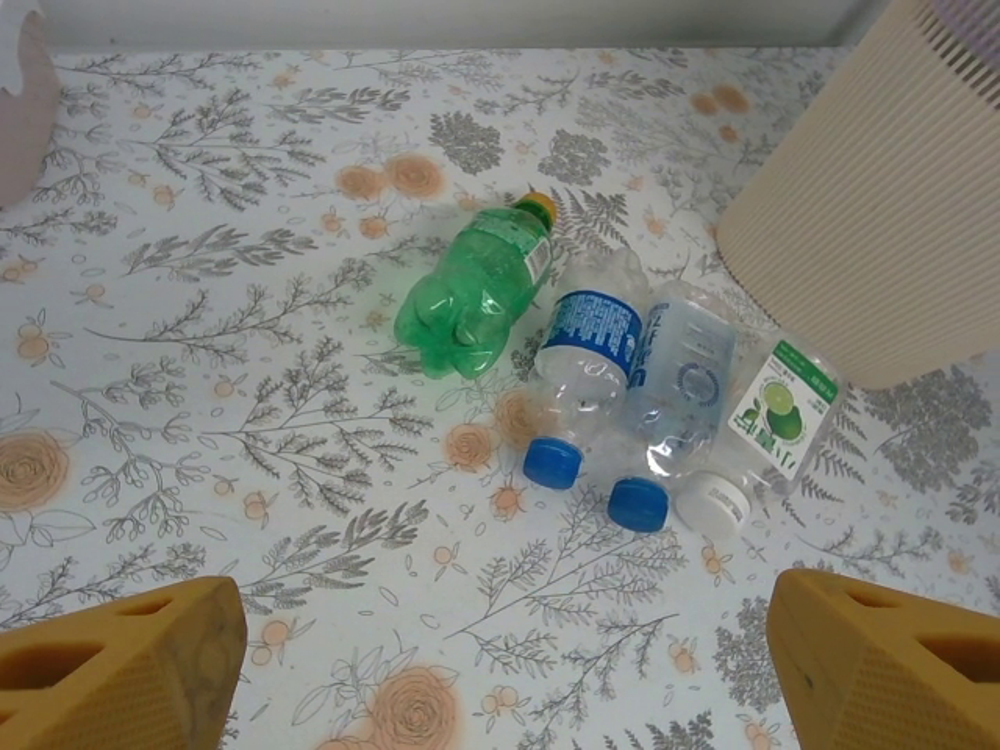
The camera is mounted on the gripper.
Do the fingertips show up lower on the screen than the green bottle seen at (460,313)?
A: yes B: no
A
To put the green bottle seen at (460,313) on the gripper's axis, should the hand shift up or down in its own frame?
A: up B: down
B
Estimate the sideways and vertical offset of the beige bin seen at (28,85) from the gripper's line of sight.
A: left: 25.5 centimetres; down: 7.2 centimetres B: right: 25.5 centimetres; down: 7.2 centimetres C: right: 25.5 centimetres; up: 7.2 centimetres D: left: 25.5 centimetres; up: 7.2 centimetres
D
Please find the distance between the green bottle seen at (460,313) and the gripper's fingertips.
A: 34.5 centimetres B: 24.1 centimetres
B
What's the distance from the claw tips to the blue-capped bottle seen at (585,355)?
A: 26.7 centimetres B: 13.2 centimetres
A
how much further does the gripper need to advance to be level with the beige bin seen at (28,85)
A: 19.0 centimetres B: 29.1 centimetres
B
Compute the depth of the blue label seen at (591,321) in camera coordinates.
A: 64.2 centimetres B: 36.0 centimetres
B
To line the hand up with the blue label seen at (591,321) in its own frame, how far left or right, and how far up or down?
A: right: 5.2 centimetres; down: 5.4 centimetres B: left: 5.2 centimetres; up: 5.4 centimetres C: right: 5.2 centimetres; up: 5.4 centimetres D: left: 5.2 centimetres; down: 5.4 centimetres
A
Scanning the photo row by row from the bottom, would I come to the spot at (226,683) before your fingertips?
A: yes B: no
A
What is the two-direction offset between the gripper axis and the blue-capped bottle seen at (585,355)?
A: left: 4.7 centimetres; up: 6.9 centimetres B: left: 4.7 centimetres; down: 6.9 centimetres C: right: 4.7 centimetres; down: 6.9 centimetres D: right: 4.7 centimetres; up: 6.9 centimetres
C
